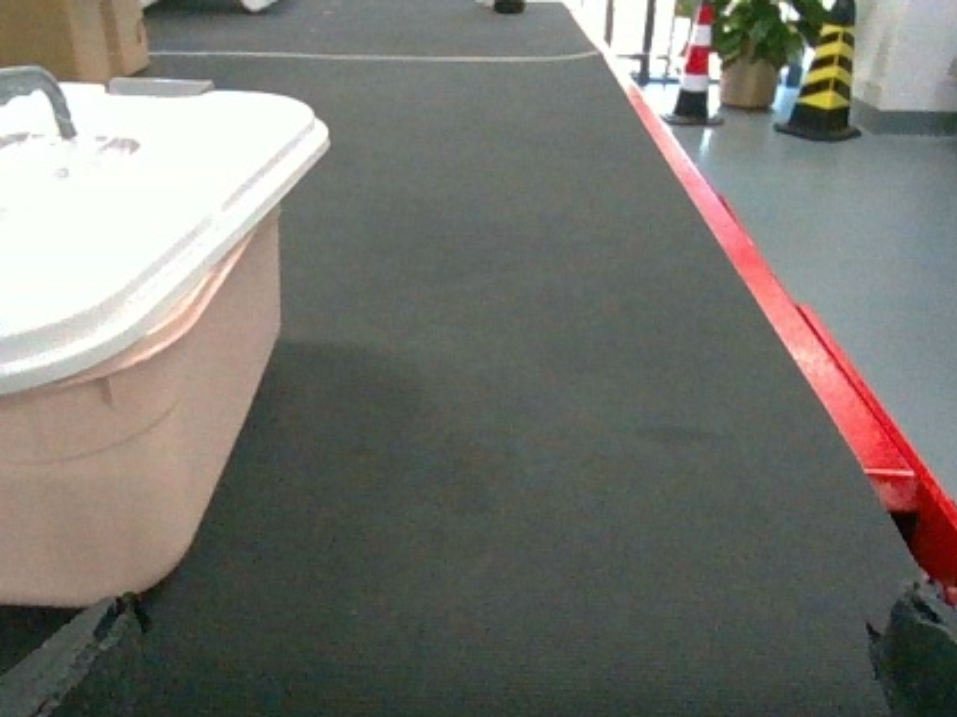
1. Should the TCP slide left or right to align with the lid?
Left
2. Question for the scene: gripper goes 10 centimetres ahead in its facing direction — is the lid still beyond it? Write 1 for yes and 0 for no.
1
